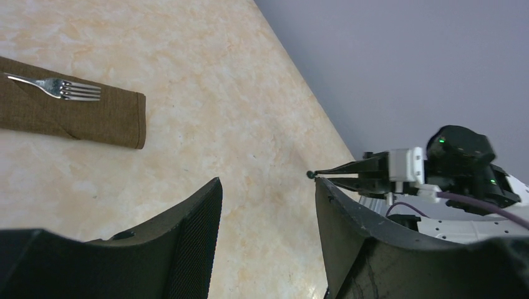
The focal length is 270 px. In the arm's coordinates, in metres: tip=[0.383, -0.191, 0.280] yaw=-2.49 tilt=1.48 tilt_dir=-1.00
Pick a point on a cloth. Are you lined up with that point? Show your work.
Cloth: pixel (105, 121)
Spot straight below the gripper: (123, 257)
Gap right in the picture ≈ -0.074 m
Gap up in the picture ≈ 0.149 m
Picture right, in the arm's axes = (cos(yaw), sin(yaw)) = (cos(-2.49), sin(-2.49)) = (-0.795, -0.606)
Picture up, in the arm's axes = (-sin(yaw), cos(yaw)) = (0.606, -0.795)
Move = gap right * picture right + gap up * picture up = -0.074 * (-0.795, -0.606) + 0.149 * (0.606, -0.795) = (0.149, -0.074) m
New position = tip + move = (0.383, -0.191) + (0.149, -0.074) = (0.532, -0.265) m
Length of the move = sqrt(0.149^2 + (-0.074)^2) = 0.166 m
Lined up (within 0.02 m)? 0.166 >= 0.02, so no
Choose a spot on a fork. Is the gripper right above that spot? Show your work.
Fork: pixel (65, 90)
Spot straight below the gripper: (123, 257)
Gap right in the picture ≈ -0.125 m
Gap up in the picture ≈ 0.167 m
Picture right, in the arm's axes = (cos(yaw), sin(yaw)) = (cos(-2.49), sin(-2.49)) = (-0.795, -0.606)
Picture up, in the arm's axes = (-sin(yaw), cos(yaw)) = (0.606, -0.795)
Move = gap right * picture right + gap up * picture up = -0.125 * (-0.795, -0.606) + 0.167 * (0.606, -0.795) = (0.201, -0.057) m
New position = tip + move = (0.383, -0.191) + (0.201, -0.057) = (0.584, -0.248) m
Length of the move = sqrt(0.201^2 + (-0.057)^2) = 0.209 m
Lined up (within 0.02 m)? 0.209 >= 0.02, so no
